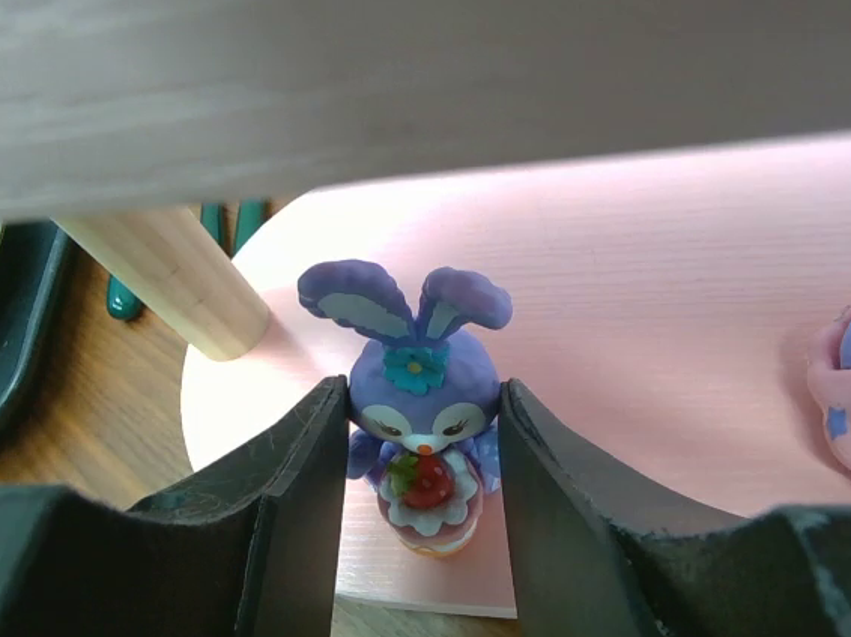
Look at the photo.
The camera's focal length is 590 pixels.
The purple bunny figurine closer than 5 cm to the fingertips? yes
